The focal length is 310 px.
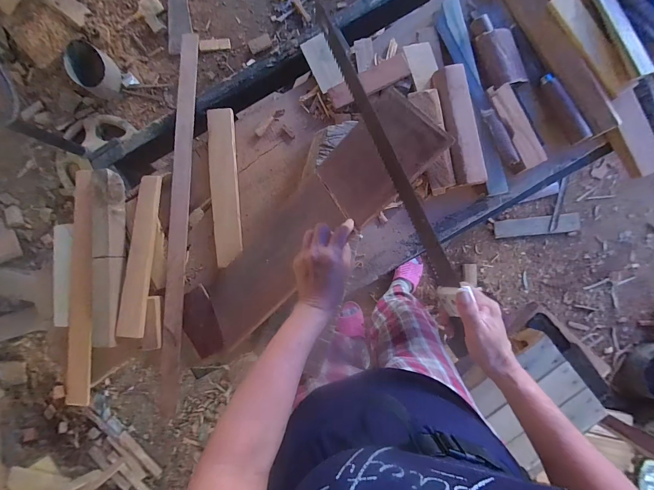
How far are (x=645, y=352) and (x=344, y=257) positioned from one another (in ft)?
4.49

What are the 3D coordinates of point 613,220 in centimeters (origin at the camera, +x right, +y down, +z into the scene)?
(112.4, -9.4, 122.1)

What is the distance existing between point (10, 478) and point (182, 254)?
161.2 centimetres

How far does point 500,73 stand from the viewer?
572mm

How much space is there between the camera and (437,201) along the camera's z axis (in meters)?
0.60

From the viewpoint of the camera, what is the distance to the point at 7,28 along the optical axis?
134.5 cm

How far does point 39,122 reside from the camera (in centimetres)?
134.5

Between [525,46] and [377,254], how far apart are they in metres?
0.48

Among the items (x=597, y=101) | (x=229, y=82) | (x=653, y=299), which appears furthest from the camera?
(x=653, y=299)

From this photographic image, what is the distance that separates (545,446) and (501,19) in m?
0.72

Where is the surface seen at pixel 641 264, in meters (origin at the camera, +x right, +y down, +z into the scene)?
(1.217, 0.077, 1.205)

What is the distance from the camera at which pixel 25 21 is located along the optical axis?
4.155 feet

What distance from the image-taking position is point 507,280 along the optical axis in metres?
1.23

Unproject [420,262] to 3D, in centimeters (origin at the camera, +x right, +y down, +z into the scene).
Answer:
(37.0, 6.9, 123.4)

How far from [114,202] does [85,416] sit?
52.12 inches

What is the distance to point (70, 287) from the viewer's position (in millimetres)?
642

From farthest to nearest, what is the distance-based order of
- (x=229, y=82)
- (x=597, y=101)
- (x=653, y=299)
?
(x=653, y=299) > (x=229, y=82) > (x=597, y=101)

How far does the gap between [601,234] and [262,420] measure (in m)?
1.47

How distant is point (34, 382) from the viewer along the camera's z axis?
4.711ft

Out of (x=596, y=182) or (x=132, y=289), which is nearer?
(x=132, y=289)

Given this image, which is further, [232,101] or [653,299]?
[653,299]

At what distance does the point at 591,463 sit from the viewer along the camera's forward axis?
32.1 cm

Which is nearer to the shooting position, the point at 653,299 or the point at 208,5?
the point at 653,299
